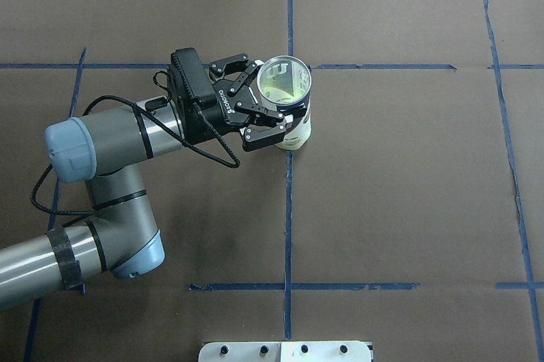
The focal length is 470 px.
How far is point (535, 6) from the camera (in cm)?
94.5
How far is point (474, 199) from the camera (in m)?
0.813
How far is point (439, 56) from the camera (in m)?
0.906
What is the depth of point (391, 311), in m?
0.743
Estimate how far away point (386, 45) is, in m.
0.917
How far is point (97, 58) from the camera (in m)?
0.898
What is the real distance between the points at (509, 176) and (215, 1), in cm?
65.2
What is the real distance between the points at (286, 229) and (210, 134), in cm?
25.6
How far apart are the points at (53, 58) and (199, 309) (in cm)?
54.7
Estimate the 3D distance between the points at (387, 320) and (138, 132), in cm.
48.2
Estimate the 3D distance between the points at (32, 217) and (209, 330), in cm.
35.9
